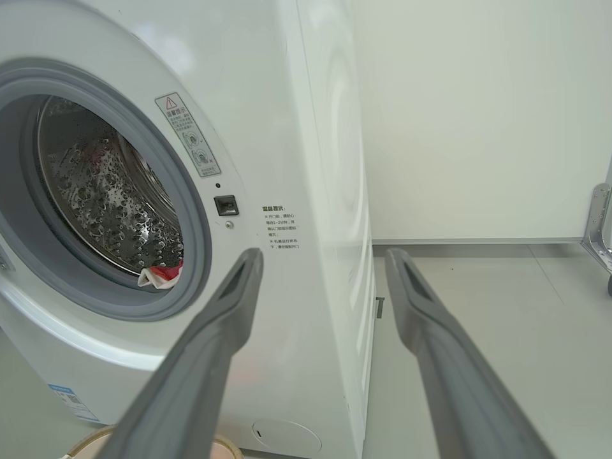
what is distance of the surface at 370,50 to the camera
Answer in centimeters. Just the number. Answer: 79.7
What distance is the surface at 452,139 from the camera at (centimeters)? Just the number. Answer: 84.3
Which lies at the greater depth: the surface at 165,307 or the surface at 282,183? Answer: surface at 165,307
How far does the surface at 369,19 lie from the point of view of this shot (centimeters)? Just the number. Answer: 76.9
